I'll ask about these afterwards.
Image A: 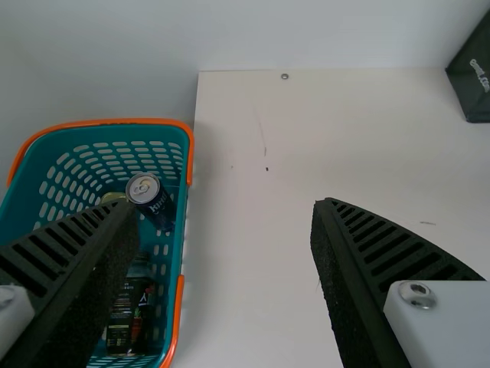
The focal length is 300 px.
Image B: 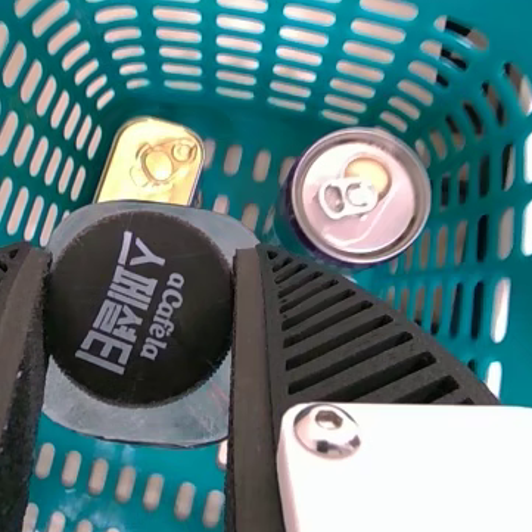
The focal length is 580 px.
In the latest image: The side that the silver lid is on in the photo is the right.
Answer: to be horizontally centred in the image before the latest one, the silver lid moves right.
